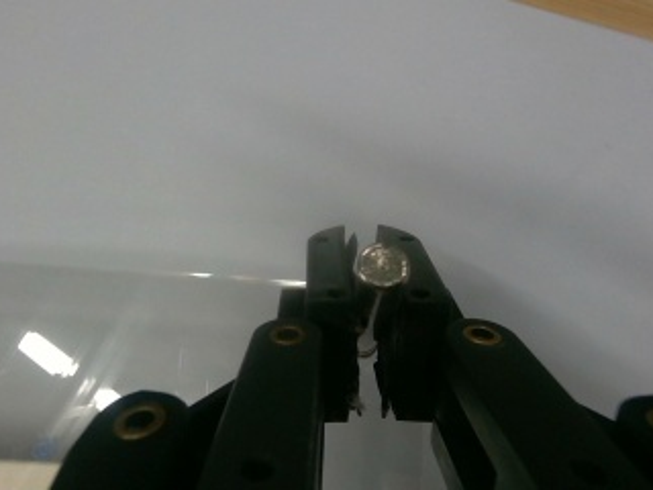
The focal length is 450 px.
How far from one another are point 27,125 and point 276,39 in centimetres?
11.5

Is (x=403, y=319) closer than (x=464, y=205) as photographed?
Yes

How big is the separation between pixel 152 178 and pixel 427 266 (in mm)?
124

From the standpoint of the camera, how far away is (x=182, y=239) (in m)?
0.157

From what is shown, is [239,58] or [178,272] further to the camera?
[239,58]

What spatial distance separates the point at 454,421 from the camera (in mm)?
72

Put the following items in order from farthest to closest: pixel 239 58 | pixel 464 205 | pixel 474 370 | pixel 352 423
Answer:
pixel 239 58, pixel 464 205, pixel 352 423, pixel 474 370

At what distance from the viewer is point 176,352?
0.140 metres

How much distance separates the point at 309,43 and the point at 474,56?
0.069 metres

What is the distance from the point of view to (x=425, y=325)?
3.04 inches

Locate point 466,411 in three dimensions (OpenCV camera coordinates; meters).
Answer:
(0.020, 0.024, 0.064)

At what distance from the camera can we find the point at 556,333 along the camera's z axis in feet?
0.438

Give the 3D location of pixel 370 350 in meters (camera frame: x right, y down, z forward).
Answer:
(0.009, 0.021, 0.091)

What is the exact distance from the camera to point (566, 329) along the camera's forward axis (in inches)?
5.26

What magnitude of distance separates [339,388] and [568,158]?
12.6 cm

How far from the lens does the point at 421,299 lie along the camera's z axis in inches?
3.05

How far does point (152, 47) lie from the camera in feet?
0.659

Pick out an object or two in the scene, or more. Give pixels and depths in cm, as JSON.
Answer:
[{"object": "sheet", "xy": [88, 327], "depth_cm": 14.6}]
